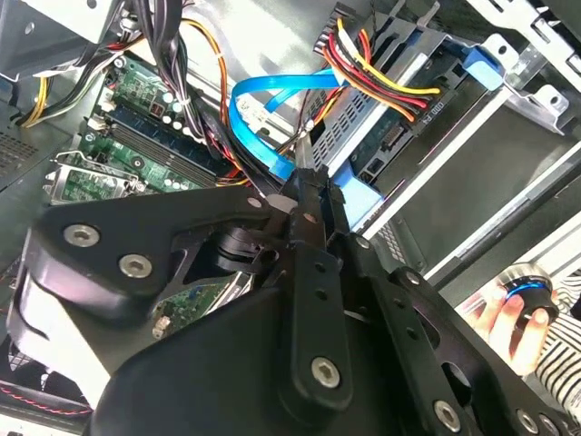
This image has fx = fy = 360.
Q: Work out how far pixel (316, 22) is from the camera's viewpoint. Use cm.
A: ~27.7 centimeters
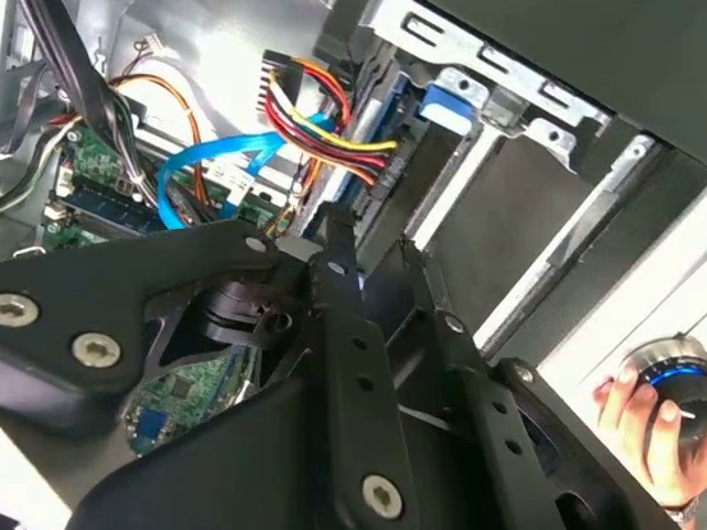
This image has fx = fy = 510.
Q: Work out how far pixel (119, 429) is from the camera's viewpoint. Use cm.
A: ~6.8 centimeters
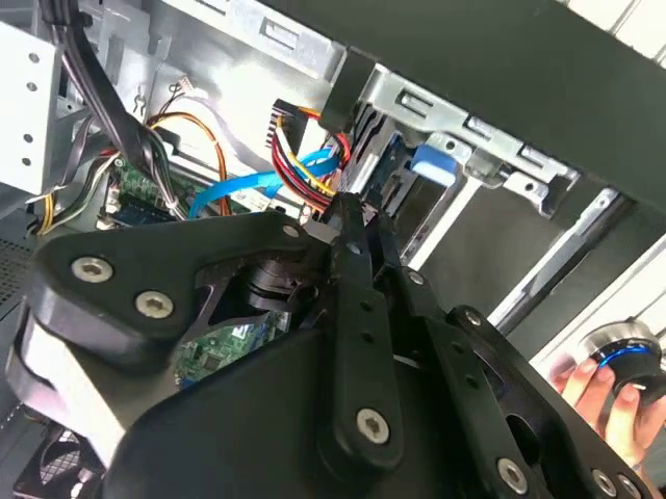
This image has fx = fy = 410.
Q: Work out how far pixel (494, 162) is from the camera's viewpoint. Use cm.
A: ~16.0 centimeters
